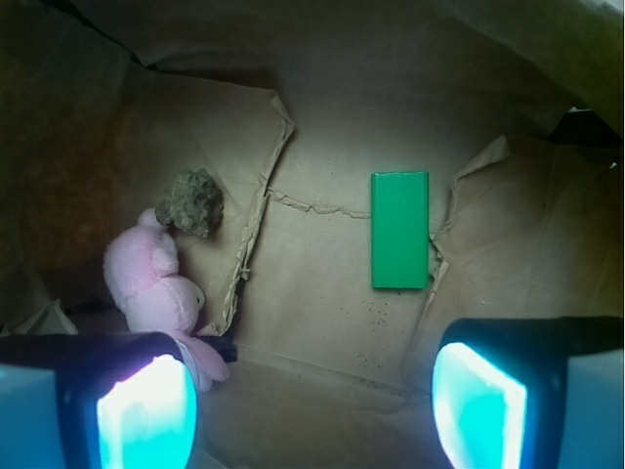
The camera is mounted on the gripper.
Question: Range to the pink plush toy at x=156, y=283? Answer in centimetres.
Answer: 14.9 centimeters.

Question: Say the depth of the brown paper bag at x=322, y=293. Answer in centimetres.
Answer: About 17.5 centimeters from the camera.

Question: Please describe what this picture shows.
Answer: The picture shows a pink plush toy, a lumpy greyish-brown rock and a green rectangular block lying on creased brown paper, with two gripper fingers lit in cyan at the lower edge.

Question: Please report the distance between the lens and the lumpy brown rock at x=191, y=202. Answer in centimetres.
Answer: Depth: 16.1 centimeters.

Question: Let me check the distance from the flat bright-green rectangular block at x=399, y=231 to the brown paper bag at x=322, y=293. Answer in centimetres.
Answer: Close to 5.2 centimeters.

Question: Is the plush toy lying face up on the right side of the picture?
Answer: No, it is on the left side.

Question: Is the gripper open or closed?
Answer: The gripper is open.

